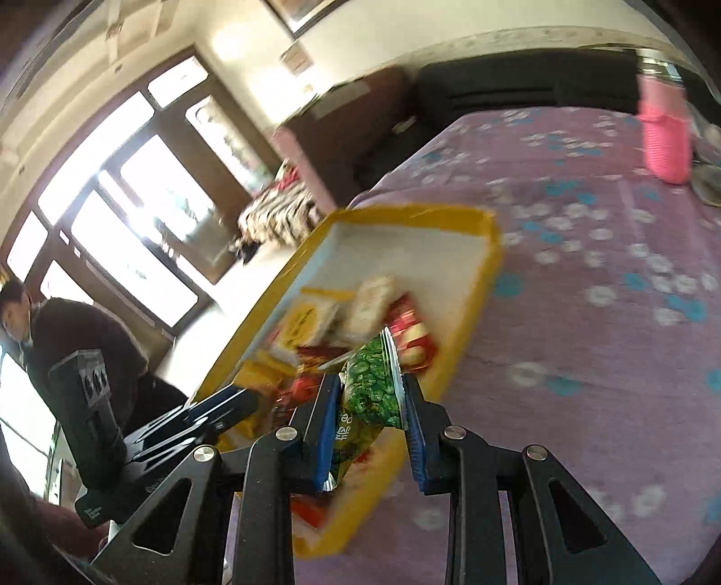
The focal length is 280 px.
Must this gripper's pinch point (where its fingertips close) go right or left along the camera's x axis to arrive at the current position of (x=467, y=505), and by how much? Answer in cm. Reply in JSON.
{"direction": "right", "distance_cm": 2.2}

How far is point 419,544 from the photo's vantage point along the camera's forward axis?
0.13 metres

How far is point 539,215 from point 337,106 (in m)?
1.27

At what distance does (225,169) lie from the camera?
2465 mm

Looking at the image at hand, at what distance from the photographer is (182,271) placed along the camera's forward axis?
2.33 metres

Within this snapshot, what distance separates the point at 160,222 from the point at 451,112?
2.77m

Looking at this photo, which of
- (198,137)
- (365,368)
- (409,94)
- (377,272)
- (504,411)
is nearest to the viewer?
(365,368)

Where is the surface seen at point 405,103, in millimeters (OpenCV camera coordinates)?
(226, -1233, 1312)

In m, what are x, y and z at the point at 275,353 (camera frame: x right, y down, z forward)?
(-0.095, 0.045, 0.270)

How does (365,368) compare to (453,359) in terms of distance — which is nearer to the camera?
(365,368)

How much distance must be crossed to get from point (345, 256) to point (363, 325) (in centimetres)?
12.3

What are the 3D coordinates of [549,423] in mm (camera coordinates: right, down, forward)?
(118, 74, 141)

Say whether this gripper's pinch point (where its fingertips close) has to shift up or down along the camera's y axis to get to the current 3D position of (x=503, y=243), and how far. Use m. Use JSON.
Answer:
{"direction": "up", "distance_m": 0.103}

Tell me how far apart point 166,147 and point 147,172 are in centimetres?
32.2

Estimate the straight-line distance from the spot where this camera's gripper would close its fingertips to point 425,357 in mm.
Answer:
87

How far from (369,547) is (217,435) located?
0.13 meters

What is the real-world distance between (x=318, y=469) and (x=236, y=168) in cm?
333.9

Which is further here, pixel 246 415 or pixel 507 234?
pixel 507 234

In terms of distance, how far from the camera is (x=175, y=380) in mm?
1960

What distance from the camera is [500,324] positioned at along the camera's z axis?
0.663 feet

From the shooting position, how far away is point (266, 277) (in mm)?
2127

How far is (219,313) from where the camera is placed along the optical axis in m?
2.24

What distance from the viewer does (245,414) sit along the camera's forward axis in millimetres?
170

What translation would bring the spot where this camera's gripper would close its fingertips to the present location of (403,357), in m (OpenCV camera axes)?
(0.027, 0.001, 0.084)

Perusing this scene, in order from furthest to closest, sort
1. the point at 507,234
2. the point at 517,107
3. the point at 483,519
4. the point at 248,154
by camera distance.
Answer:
the point at 248,154
the point at 517,107
the point at 507,234
the point at 483,519

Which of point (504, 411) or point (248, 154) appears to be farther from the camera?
point (248, 154)

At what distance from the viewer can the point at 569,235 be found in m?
0.21
